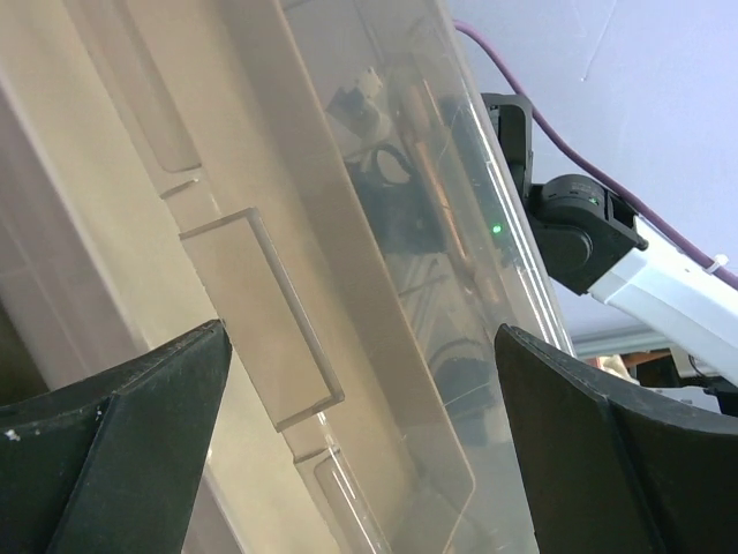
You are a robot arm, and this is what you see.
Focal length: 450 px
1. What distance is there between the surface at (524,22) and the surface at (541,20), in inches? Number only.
0.7
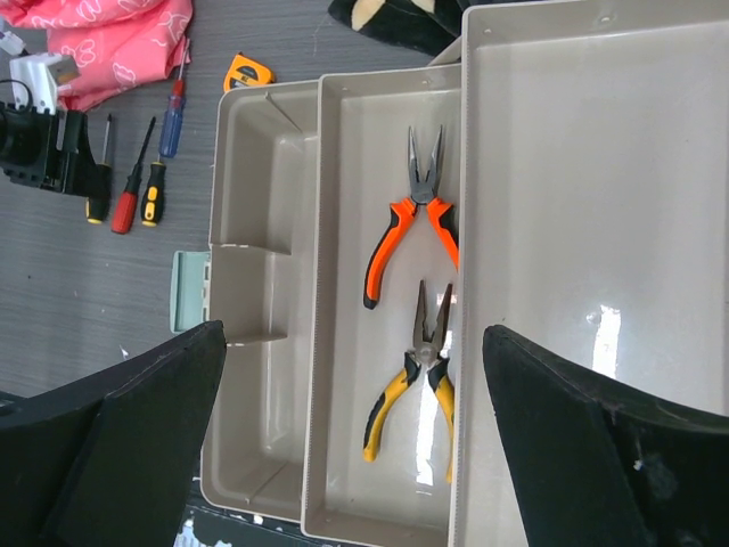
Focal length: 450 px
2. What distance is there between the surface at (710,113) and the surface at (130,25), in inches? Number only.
25.3
